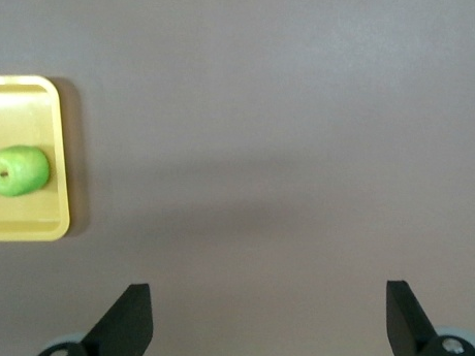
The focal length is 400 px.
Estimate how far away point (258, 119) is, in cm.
63.3
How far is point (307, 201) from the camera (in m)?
0.649
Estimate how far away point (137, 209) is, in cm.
66.0
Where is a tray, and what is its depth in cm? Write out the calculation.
Pixel: (9, 110)
Endpoints: (16, 75), (16, 239)
Span in pixels = 239 − 75 = 164 px
Physical span ≈ 26.9 cm
Depth = focal length × physical span / span in pixels = 400 × 26.9 / 164 = 65.6 cm
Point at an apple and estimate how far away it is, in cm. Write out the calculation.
Pixel: (17, 168)
Endpoints: (11, 147), (24, 193)
Span in pixels = √((24 − 11)² + (193 − 147)²) = 48 px
Physical span ≈ 7.2 cm
Depth = focal length × physical span / span in pixels = 400 × 7.2 / 48 = 60.0 cm
